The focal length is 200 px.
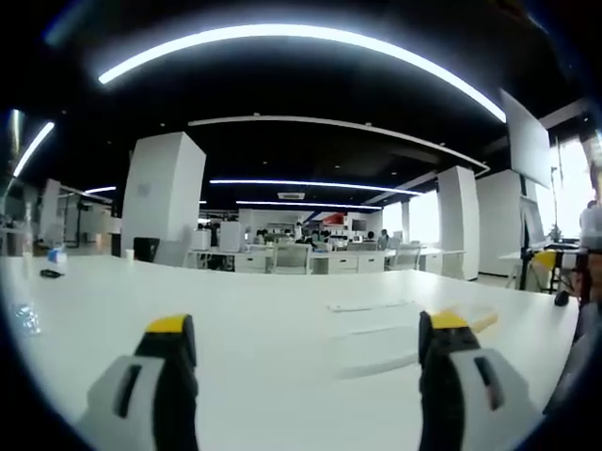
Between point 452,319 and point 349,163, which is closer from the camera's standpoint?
point 452,319

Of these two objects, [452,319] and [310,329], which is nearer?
[452,319]

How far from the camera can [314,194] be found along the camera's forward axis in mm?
5285

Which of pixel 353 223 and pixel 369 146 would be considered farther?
pixel 353 223

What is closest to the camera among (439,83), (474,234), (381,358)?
(381,358)

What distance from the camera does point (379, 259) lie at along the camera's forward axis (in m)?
2.591

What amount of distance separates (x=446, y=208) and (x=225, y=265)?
553.9 cm

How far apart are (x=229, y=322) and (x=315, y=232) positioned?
4786 mm

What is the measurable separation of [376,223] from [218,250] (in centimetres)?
440.0

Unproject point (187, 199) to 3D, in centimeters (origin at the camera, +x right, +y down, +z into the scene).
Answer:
(-196.6, -43.0, 290.9)

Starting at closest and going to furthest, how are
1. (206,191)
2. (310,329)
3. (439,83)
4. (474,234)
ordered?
1. (310,329)
2. (439,83)
3. (474,234)
4. (206,191)

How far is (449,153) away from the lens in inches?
127.31

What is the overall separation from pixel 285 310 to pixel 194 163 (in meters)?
3.429

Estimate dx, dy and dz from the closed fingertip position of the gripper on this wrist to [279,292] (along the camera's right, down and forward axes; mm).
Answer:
(-93, 211, 610)

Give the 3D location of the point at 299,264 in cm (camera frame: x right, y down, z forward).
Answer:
(-6.0, 48.6, 242.1)

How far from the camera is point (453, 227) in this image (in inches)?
142.32

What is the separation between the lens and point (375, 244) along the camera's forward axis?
4.055 metres

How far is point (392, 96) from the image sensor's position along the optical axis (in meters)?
2.084

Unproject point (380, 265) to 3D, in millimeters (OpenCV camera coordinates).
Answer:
(1057, 560, 2577)

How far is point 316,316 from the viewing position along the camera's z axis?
0.497 metres

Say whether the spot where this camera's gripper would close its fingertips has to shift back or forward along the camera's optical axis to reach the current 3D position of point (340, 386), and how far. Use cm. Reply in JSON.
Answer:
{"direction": "forward", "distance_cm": 8.1}

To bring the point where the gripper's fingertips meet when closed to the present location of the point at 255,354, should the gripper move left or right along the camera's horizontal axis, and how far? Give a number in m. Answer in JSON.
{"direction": "left", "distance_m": 0.084}

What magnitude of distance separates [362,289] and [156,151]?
3449mm

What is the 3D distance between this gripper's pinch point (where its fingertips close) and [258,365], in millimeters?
233

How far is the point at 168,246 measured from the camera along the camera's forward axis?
143.8 cm

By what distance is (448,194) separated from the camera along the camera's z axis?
3.816 m

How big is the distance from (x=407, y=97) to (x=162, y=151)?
3.773m
